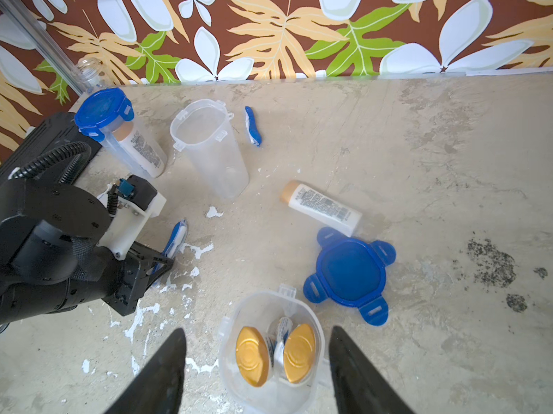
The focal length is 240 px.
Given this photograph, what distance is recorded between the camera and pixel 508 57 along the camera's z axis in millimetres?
469

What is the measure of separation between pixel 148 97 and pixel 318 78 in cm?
43.5

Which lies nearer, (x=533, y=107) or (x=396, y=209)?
(x=396, y=209)

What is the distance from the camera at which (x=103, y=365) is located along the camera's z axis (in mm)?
314

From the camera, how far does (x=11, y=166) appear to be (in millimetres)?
445

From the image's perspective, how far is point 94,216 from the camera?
0.193 meters

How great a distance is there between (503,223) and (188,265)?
17.22 inches

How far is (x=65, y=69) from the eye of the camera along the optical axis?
644 mm

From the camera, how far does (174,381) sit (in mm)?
80

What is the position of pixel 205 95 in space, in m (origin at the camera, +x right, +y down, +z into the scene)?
(-0.175, -0.253, 0.562)

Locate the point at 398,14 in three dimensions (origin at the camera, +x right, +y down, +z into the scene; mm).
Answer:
(213, -318, 441)

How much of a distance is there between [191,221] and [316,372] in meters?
0.300

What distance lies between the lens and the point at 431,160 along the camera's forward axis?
0.396 m

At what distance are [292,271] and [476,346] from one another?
212 millimetres

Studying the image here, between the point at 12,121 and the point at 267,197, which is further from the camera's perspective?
the point at 12,121

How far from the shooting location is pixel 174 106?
562 mm

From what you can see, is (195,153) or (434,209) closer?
(195,153)

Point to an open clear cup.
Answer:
(270, 346)
